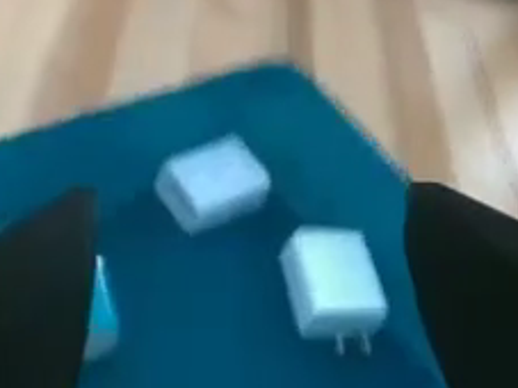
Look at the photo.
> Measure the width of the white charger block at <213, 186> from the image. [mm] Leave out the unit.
53
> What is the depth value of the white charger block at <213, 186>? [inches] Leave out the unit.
14.9
